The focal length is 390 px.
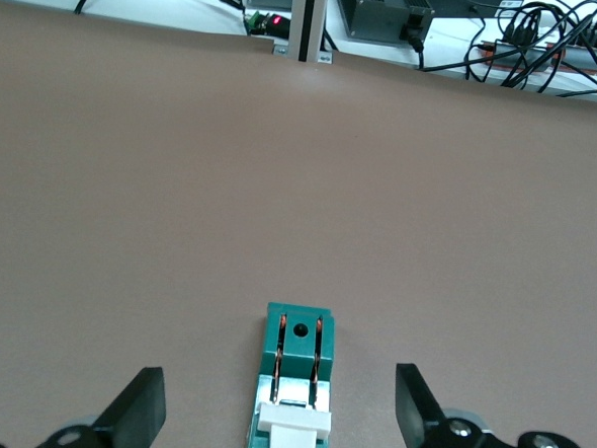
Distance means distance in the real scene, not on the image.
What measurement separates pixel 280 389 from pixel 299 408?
19 mm

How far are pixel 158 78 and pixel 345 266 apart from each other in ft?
1.03

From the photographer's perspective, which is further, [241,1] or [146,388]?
[241,1]

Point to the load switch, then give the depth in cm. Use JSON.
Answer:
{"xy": [292, 388], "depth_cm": 22.0}

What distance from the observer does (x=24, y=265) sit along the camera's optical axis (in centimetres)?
28.6

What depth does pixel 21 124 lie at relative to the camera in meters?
0.38

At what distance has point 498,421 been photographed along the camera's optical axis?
25.3cm

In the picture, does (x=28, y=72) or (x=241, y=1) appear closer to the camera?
(x=28, y=72)

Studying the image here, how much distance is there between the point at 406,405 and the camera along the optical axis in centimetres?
13.1

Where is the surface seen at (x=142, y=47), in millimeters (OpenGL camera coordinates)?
(-195, 221, -491)

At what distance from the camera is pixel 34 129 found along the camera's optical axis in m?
0.38

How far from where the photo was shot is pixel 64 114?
0.40 metres

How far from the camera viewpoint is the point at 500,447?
0.335ft

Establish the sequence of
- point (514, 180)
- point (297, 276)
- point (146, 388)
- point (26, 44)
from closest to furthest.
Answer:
1. point (146, 388)
2. point (297, 276)
3. point (514, 180)
4. point (26, 44)

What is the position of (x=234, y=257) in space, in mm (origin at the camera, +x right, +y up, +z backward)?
(-50, -27, -311)

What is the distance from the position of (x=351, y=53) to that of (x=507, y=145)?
0.25 metres

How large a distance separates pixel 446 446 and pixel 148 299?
0.23 metres

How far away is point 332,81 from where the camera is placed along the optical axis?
492mm
